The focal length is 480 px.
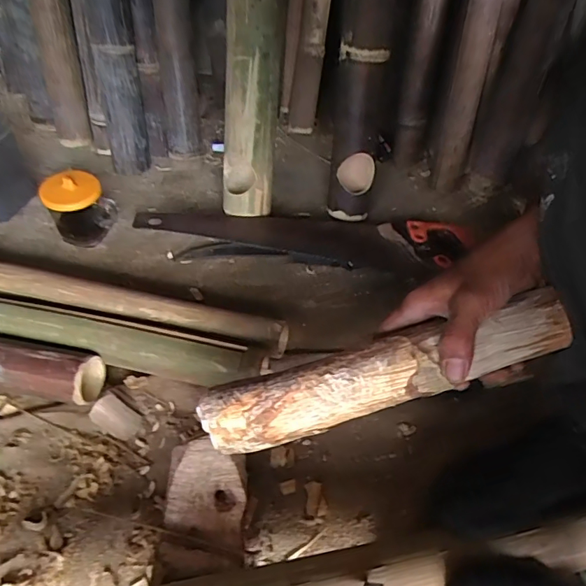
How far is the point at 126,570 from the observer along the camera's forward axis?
1.461 feet

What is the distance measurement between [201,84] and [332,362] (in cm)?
81.0

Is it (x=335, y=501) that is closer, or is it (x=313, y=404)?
(x=313, y=404)

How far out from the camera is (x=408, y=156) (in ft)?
2.817

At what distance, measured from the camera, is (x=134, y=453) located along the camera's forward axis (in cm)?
51.6

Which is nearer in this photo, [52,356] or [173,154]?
[52,356]

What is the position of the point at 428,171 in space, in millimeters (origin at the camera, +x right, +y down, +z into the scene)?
(242, -217, 850)

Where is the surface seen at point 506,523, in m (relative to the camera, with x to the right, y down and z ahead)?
(0.182, 0.196, 0.403)

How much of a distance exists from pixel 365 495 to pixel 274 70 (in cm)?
53.9

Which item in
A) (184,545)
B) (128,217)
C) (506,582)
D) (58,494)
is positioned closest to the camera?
(506,582)

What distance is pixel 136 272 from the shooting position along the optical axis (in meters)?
0.696

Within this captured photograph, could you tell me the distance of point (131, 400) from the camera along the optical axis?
1.794 feet

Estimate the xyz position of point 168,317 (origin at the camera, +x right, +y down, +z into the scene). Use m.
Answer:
(-0.150, 0.030, 0.585)

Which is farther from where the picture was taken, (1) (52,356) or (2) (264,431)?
(1) (52,356)

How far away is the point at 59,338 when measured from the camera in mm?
561

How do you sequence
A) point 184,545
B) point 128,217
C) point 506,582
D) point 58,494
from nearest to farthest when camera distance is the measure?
point 506,582 < point 184,545 < point 58,494 < point 128,217

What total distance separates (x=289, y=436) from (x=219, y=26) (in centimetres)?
81.2

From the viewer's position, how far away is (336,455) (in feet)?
1.698

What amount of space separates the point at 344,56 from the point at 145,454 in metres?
0.561

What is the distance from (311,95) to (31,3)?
46.6cm

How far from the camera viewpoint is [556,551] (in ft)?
1.283

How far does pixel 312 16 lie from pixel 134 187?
0.430 m

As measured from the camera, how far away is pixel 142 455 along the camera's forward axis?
514 millimetres
